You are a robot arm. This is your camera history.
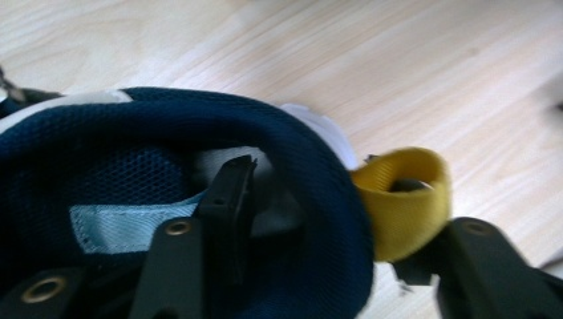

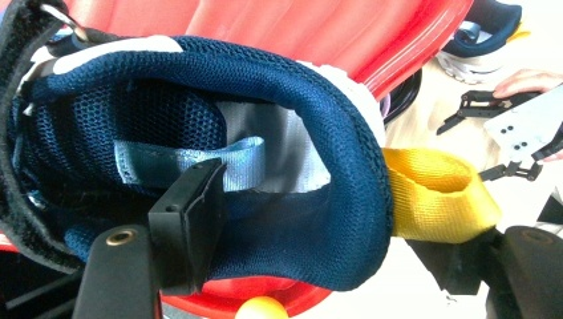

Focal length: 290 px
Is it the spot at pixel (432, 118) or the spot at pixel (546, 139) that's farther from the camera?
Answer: The spot at pixel (432, 118)
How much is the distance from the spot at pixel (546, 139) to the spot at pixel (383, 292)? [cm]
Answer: About 30.9 centimetres
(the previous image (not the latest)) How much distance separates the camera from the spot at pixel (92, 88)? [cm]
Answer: About 14.3 centimetres
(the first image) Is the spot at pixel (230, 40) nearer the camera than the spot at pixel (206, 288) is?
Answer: No
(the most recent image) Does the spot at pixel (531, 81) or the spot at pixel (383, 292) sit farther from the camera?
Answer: The spot at pixel (383, 292)
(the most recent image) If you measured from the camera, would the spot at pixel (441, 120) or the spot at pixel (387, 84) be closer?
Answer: The spot at pixel (387, 84)
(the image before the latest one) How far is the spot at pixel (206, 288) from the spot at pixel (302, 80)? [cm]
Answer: About 13.1 centimetres
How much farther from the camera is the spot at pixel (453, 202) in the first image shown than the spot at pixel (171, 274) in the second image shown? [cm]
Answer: 11.5 centimetres
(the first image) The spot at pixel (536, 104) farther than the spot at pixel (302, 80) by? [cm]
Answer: About 3.1 centimetres
